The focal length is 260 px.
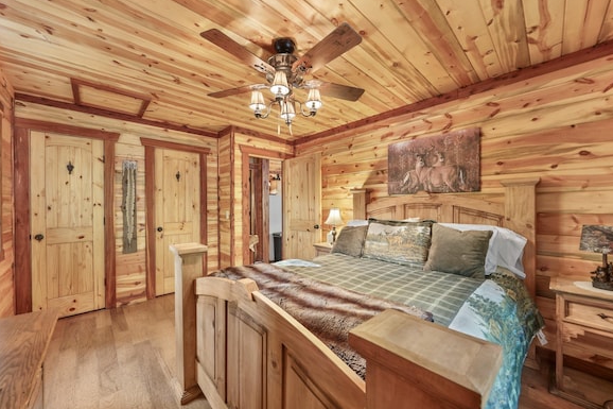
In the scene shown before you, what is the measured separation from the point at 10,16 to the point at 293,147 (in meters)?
3.43

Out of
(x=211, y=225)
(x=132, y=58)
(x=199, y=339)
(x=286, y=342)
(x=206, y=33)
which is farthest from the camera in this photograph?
(x=211, y=225)

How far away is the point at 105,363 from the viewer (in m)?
2.02

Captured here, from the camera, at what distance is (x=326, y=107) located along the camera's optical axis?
3090 millimetres

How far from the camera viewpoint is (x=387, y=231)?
2473 mm

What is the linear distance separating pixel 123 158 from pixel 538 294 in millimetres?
4575

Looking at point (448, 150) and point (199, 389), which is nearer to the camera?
point (199, 389)

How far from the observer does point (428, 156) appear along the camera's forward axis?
9.43 feet

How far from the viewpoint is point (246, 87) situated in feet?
6.23

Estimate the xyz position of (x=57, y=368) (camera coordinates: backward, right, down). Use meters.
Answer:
(-1.95, -1.94, 1.27)

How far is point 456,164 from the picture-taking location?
2.71 m

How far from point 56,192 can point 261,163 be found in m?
3.34

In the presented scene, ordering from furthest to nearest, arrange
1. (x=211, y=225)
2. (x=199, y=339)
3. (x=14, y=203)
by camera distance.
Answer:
(x=211, y=225)
(x=14, y=203)
(x=199, y=339)

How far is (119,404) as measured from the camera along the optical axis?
1.64 metres

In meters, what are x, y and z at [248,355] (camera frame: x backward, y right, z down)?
(-1.26, -0.28, 0.73)

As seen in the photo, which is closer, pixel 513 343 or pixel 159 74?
pixel 513 343

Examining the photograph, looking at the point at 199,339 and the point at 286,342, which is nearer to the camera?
the point at 286,342

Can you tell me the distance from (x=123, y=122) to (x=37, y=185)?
114 cm

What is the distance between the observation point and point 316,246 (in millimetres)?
3498

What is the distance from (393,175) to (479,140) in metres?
0.90

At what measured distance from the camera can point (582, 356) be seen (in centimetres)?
206

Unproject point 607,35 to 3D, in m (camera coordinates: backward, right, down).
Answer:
(-1.91, 2.11, -1.19)

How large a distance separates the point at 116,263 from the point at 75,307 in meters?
0.58
